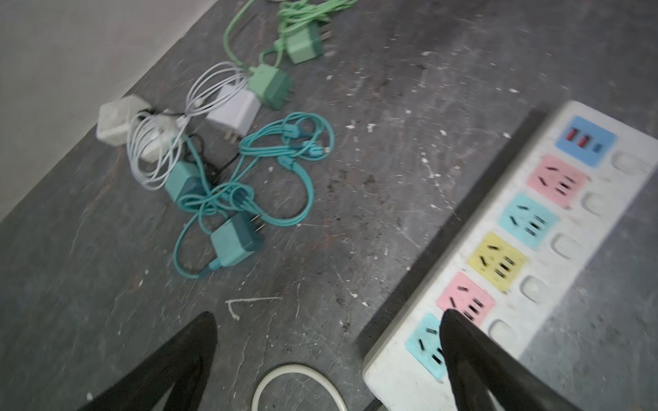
Nudge the white power strip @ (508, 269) a little rightward in the picture: are the teal plug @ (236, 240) and the white power strip then closer together or further apart? further apart
To keep a tool well away from the teal plug, on which side of the white power strip should it wait, right or left in the image? right
